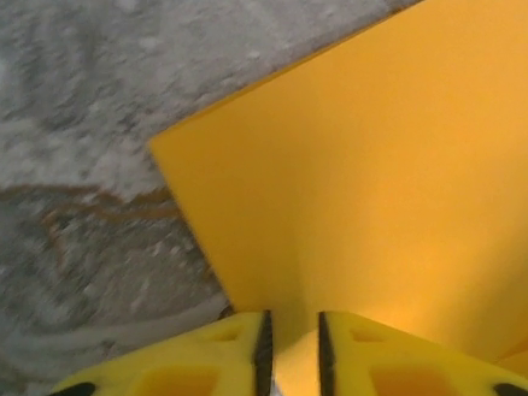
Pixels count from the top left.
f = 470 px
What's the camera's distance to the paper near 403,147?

9.8 centimeters.

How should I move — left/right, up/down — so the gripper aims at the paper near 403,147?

You'd go 2.2 centimeters to the right and 3.2 centimeters up.

